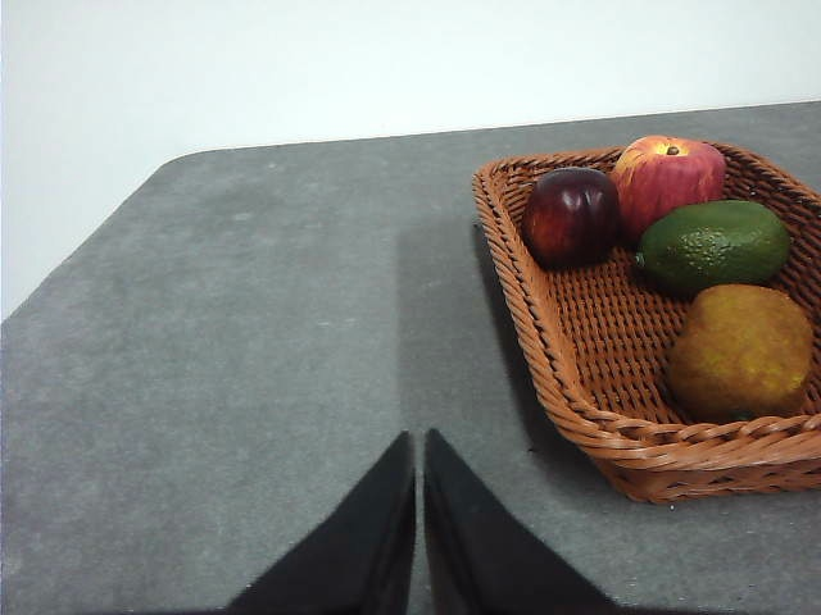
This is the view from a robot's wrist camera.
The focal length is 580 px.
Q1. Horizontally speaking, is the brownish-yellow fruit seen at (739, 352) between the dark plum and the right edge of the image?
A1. yes

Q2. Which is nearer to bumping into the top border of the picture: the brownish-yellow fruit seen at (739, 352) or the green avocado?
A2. the green avocado

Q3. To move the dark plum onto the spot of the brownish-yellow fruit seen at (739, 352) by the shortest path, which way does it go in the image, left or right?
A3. right

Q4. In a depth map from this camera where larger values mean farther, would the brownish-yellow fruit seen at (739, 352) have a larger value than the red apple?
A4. no

